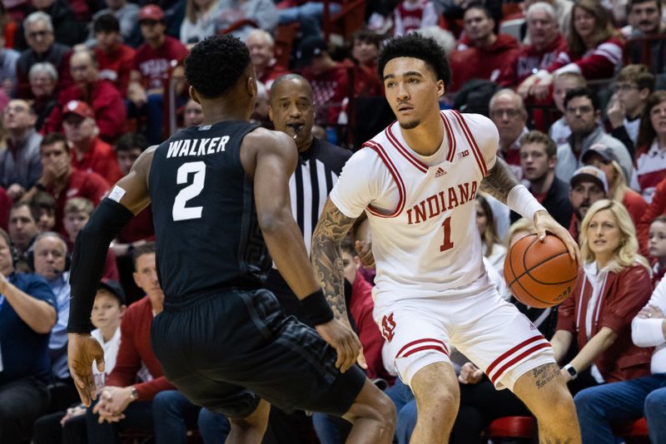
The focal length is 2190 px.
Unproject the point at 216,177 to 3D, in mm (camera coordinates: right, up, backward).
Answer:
(-484, 186, -9117)

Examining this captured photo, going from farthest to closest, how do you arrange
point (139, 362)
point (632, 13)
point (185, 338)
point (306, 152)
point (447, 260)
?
point (632, 13), point (139, 362), point (306, 152), point (447, 260), point (185, 338)

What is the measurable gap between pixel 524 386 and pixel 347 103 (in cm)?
1120

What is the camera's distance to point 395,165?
10609 mm

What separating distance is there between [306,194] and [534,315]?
217cm

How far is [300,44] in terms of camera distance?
1017 inches

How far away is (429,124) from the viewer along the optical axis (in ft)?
35.2

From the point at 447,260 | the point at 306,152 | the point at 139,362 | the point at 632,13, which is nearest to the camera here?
the point at 447,260

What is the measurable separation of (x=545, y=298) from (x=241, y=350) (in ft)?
7.48

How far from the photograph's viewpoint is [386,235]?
35.8 ft

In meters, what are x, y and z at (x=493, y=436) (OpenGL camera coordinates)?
(1.01, -1.35, -13.80)

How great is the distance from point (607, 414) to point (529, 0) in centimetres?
1123

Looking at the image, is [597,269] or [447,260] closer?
[447,260]

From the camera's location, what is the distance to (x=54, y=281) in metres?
18.2

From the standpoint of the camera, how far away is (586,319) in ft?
46.2

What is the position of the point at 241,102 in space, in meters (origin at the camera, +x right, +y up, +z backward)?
(-0.41, 0.53, -9.65)

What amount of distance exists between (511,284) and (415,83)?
1111 mm

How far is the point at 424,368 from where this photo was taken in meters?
10.0

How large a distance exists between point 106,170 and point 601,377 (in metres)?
9.50

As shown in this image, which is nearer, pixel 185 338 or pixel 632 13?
pixel 185 338

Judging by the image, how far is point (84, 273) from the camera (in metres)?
9.65

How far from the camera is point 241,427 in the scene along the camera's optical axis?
9977 mm

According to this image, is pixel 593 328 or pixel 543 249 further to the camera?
pixel 593 328
